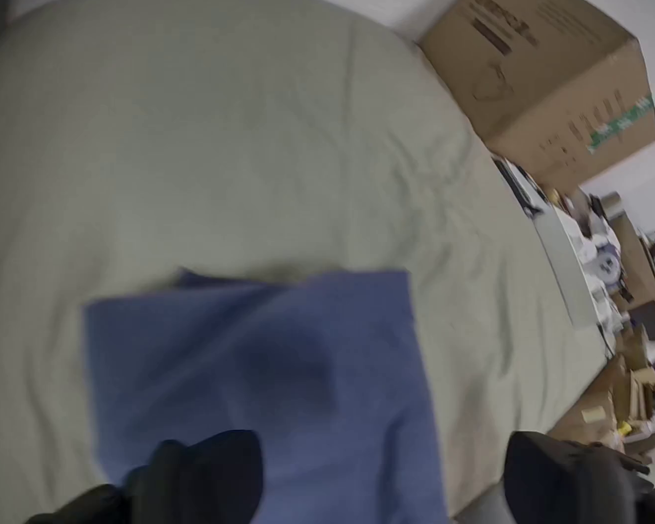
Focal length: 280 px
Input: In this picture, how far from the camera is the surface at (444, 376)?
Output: 24.3 centimeters, roughly.
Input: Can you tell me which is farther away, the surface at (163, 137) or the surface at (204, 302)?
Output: The surface at (163, 137) is farther.
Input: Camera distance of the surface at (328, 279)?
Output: Approximately 22.8 centimeters.
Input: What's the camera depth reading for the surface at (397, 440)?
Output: Close to 19.2 centimeters.
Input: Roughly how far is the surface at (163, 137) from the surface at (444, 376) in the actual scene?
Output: Looks like 36.2 centimeters.
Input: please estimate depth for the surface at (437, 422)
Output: About 21.6 centimeters.
